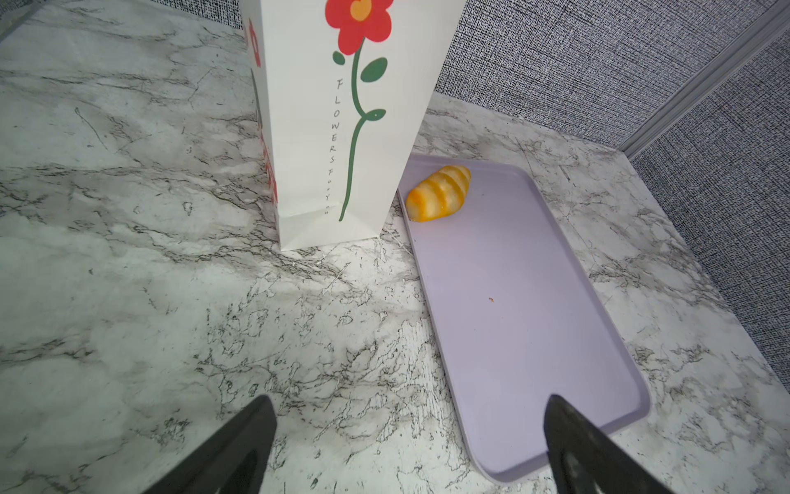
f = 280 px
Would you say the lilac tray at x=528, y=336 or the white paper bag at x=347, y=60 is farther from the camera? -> the lilac tray
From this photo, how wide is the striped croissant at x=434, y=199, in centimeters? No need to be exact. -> 5 centimeters
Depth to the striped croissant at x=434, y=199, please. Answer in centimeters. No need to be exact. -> 35 centimeters
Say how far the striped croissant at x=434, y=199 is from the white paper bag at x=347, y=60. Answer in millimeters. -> 206 millimeters
